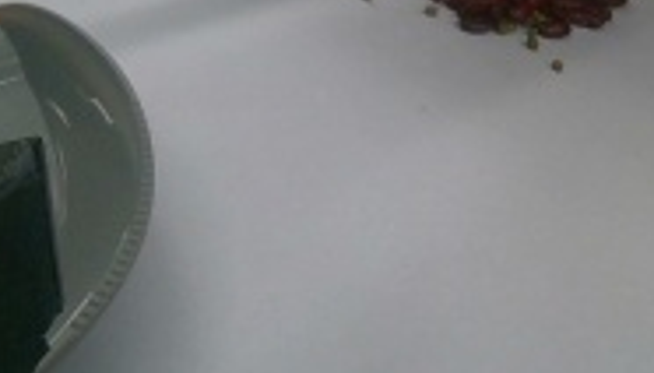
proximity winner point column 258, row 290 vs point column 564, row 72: Point column 258, row 290.
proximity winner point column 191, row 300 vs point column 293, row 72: Point column 191, row 300.
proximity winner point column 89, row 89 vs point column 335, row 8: Point column 89, row 89.
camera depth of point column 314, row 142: 24.1 cm.
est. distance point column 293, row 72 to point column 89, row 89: 7.9 cm.
